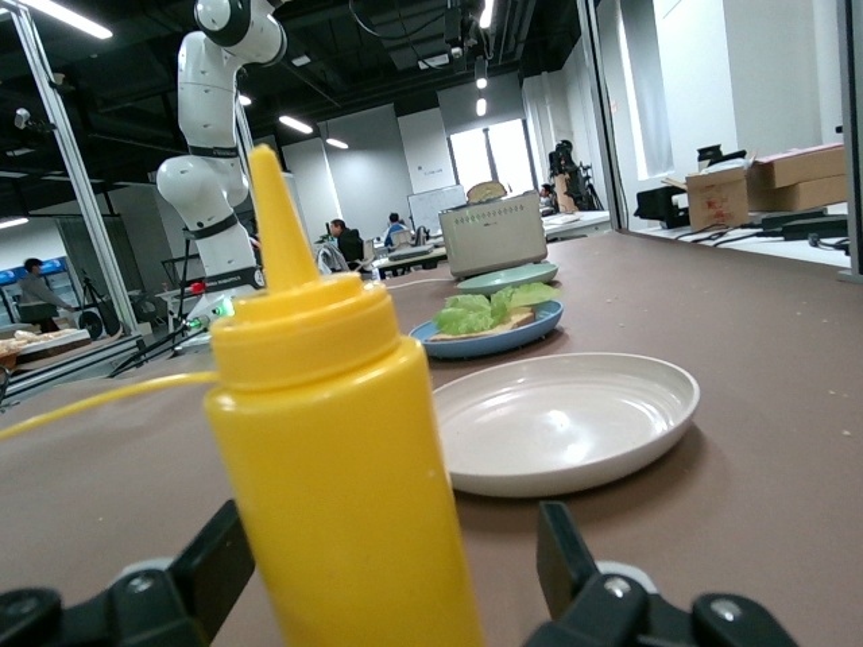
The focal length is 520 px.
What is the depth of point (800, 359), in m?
0.395
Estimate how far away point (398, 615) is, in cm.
10.1
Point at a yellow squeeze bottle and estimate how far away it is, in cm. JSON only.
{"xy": [321, 411], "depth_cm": 9.0}
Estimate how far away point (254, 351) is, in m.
0.091
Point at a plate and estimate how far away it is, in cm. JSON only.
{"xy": [549, 425], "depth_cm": 36.6}
